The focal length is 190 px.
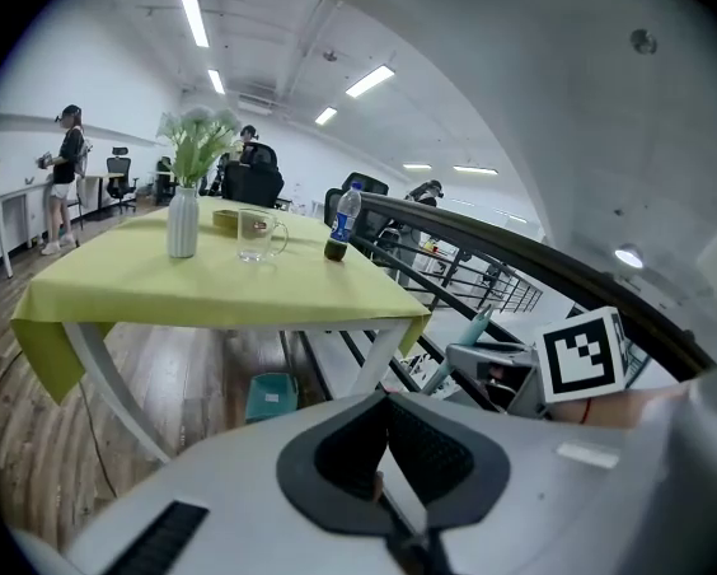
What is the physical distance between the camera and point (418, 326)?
1.535 feet

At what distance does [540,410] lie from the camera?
10.2 centimetres

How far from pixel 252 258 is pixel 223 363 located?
0.88m

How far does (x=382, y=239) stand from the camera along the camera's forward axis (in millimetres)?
1486

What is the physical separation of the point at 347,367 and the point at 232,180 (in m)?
1.47

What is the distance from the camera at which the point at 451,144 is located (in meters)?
3.41

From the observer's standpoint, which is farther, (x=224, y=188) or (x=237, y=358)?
(x=224, y=188)

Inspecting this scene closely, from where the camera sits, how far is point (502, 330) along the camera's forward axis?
0.39m

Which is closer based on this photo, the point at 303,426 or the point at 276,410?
the point at 303,426

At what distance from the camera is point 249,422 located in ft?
2.25

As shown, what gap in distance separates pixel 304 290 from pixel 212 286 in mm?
151

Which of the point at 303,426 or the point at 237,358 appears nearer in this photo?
the point at 303,426

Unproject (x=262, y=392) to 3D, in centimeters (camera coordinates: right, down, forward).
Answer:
(-49.0, 51.3, 84.4)

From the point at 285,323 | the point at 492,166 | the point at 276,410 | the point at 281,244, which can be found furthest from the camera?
the point at 492,166

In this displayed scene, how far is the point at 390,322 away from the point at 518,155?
2.39m

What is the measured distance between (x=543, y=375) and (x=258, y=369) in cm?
118.3

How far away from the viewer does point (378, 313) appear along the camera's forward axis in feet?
1.24

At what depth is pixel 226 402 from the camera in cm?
73.2

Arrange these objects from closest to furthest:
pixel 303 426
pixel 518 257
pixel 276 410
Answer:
pixel 303 426
pixel 518 257
pixel 276 410

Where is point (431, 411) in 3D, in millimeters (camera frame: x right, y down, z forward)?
(33, 58, 75)

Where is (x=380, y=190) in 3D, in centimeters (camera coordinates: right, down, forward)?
(14.8, -70.1, 130.2)

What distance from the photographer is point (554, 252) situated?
0.29 metres

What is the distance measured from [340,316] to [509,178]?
5202 millimetres
